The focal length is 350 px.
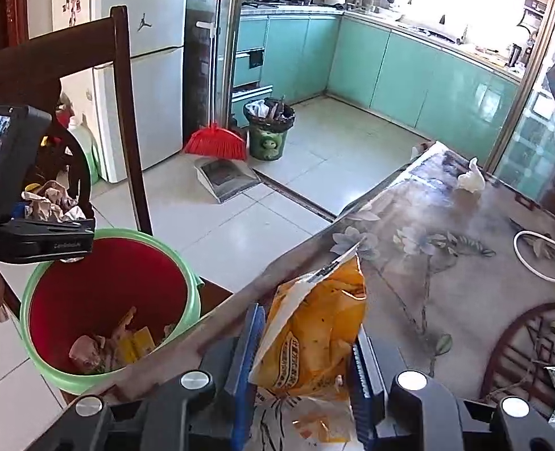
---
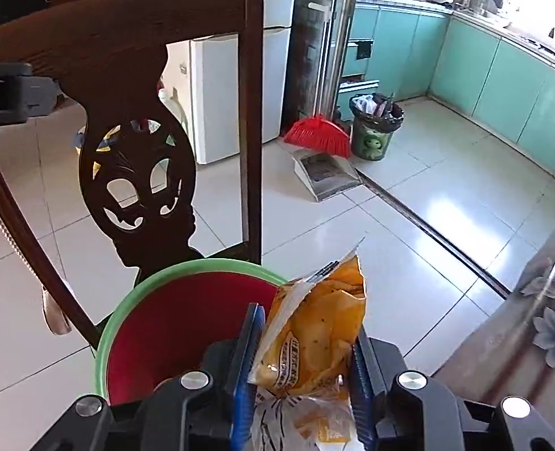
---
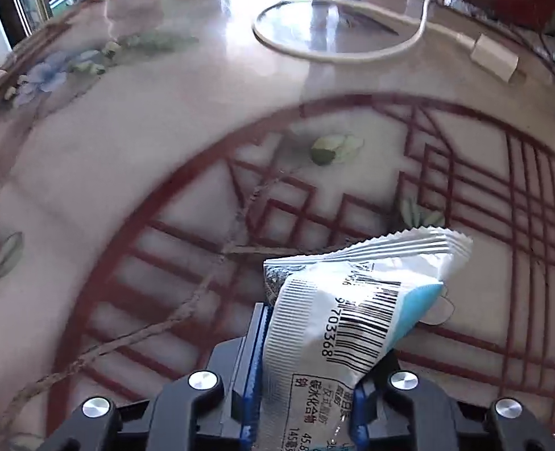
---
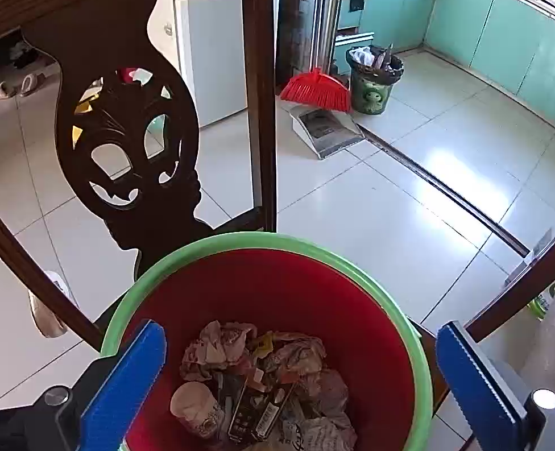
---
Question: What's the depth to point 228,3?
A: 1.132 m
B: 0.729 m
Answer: A

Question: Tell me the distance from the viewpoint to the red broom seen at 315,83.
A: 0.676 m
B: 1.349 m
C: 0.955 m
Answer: B

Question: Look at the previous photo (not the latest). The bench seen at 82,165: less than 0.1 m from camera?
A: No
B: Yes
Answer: A

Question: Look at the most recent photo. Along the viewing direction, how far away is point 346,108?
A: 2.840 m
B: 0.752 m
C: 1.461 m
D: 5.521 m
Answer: C

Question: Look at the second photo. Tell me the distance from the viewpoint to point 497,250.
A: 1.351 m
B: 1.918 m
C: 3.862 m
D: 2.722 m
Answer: A

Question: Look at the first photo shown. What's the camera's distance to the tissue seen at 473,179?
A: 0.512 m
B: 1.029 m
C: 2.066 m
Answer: A

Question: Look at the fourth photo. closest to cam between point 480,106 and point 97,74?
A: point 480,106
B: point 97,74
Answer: B

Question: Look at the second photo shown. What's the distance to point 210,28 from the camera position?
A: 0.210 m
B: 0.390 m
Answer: B

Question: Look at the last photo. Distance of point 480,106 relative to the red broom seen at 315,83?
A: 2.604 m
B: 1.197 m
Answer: B

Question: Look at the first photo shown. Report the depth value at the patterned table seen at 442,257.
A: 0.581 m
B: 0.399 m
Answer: B

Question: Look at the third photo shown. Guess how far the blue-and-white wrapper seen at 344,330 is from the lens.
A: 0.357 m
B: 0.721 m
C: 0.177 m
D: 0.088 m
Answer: D

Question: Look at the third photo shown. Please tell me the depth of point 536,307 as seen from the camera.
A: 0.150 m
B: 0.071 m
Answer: A

